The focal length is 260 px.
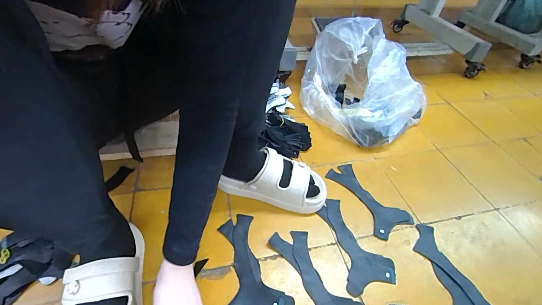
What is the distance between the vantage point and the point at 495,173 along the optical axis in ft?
2.22

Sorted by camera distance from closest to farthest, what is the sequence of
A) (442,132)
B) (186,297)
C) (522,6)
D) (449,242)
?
(186,297) → (449,242) → (442,132) → (522,6)

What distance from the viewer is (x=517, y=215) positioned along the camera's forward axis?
582 mm

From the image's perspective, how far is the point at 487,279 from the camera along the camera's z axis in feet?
1.57

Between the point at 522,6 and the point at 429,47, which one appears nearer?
the point at 429,47

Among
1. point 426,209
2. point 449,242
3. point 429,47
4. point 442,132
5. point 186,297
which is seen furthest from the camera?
point 429,47

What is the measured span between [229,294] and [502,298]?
1.577 feet

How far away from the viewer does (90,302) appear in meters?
0.36

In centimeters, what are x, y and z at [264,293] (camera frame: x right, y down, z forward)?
(-1.1, 24.2, 44.8)

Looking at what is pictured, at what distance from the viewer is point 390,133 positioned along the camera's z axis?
702 mm

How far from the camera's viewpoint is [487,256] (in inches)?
19.94

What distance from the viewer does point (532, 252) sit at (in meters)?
0.51

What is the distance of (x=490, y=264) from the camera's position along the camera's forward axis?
19.51 inches

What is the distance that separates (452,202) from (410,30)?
0.91 metres

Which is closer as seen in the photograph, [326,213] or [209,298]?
[209,298]

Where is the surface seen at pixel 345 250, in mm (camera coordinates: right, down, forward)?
(147, 192, 510)

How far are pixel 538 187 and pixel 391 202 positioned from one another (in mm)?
385

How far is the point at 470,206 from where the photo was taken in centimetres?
60.8

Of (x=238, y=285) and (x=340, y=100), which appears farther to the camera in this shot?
(x=340, y=100)

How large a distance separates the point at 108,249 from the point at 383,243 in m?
0.48

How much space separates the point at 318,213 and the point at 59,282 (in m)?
0.49

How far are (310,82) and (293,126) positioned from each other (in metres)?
0.18

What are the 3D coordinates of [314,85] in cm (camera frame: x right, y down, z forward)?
(13.4, -20.4, 79.9)
